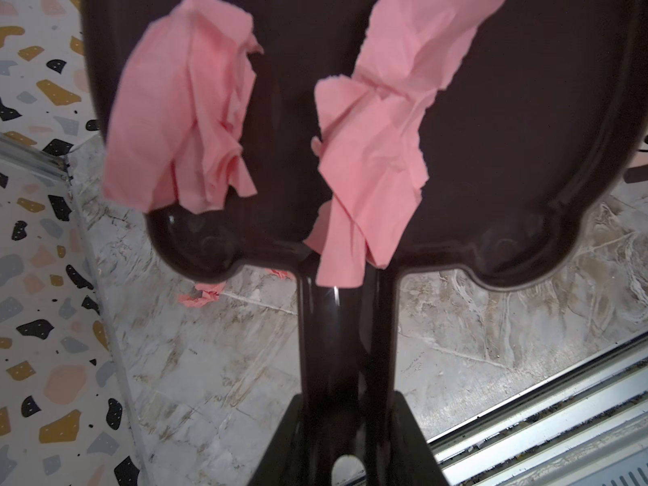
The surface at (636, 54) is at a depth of 7 centimetres.
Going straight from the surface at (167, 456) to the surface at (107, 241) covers 36 centimetres.
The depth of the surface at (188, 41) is 8 centimetres.
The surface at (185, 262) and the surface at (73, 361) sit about 58 centimetres from each other.
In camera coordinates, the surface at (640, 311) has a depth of 31 centimetres.
